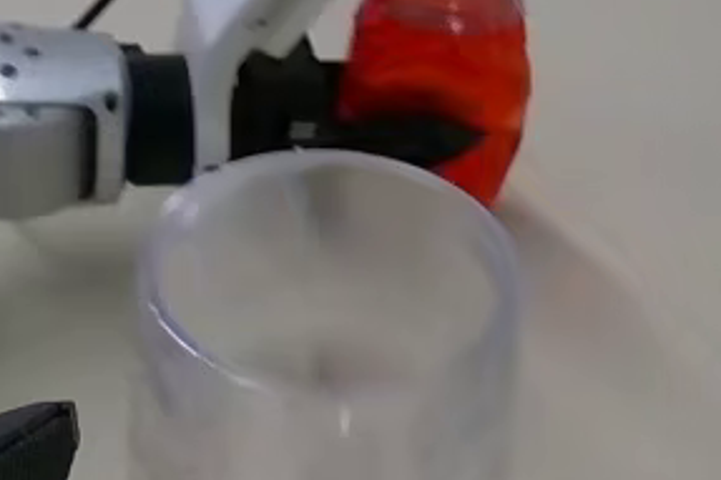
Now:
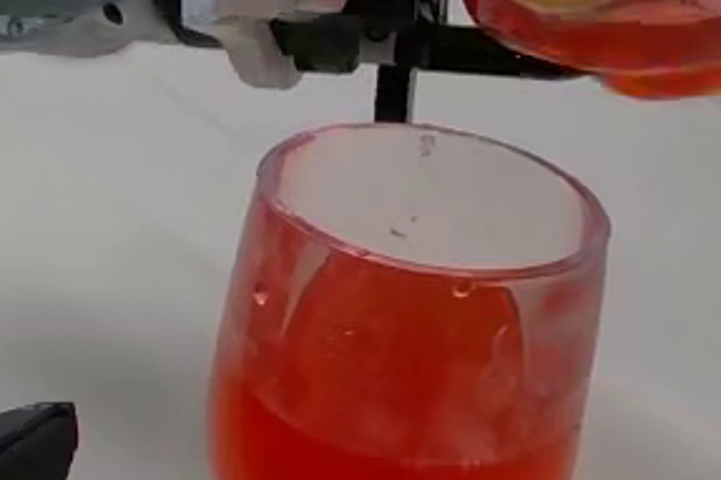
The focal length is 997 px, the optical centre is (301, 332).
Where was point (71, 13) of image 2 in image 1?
moved
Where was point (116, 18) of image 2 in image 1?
moved
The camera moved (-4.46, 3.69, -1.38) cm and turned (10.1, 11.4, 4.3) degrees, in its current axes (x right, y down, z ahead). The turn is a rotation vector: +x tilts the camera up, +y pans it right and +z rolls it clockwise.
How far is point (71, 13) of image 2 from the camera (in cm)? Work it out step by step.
In image 1: it moved, so can't triangulate
Depth ≈ 27.1 cm
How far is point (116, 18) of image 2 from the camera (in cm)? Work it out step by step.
In image 1: it moved, so can't triangulate
Depth ≈ 27.2 cm
